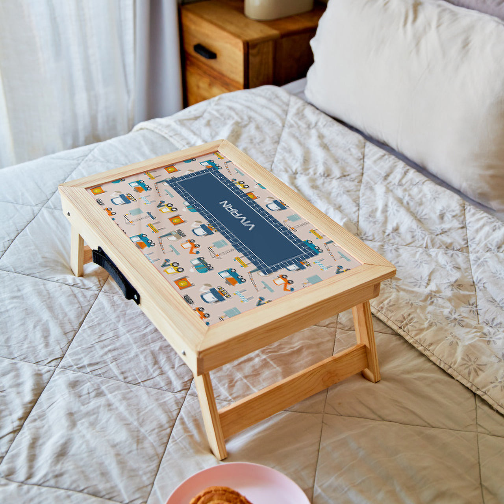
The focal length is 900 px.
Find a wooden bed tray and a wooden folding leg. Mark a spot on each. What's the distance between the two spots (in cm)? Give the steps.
Wooden bed tray: pixel (248, 321), depth: about 110.6 cm
Wooden folding leg: pixel (210, 415), depth: about 114.6 cm
Difference across the image: about 13.2 cm
Depth difference = 114.6 - 110.6 = 4.0 cm
Distance = sqrt(difference across the image^2 + depth difference^2) = sqrt(13.2^2 + 4.0^2) = 13.8 cm
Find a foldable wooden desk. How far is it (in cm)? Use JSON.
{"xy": [226, 268], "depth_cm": 119.2}
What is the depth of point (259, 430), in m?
1.200
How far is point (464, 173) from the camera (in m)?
1.514
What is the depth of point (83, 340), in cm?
129.9
